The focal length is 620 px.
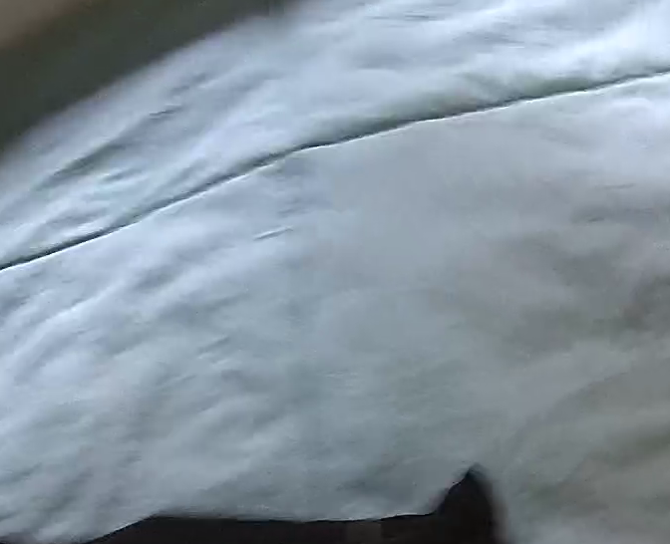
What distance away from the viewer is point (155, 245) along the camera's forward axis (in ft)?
1.373

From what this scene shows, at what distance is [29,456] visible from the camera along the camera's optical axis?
334 mm

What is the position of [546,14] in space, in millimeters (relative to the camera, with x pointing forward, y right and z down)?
(431, 164, -207)

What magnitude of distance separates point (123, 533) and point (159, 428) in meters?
0.062

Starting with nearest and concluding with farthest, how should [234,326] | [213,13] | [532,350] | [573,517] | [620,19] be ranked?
[573,517], [532,350], [234,326], [620,19], [213,13]

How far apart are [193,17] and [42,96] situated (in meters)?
0.181

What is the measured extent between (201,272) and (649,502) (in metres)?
0.288

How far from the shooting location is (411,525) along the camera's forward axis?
24.3cm

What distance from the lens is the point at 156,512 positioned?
0.285 meters

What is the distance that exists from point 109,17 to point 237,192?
0.317 meters

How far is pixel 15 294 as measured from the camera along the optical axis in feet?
1.458

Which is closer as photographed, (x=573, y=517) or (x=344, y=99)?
(x=573, y=517)

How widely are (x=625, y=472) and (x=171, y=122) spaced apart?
1.397ft

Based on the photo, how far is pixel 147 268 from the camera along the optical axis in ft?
1.335

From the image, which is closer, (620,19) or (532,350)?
(532,350)

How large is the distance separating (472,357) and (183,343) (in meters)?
0.166

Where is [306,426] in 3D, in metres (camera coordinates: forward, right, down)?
(0.293, -0.014, 0.075)

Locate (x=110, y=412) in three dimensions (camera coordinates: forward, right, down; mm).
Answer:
(337, -131, 79)

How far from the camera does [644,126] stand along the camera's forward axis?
0.346 m

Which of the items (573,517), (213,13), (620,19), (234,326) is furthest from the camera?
(213,13)

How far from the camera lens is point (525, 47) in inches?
16.41

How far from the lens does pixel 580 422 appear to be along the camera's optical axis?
0.826 ft

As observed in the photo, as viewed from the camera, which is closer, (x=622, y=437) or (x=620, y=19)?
(x=622, y=437)
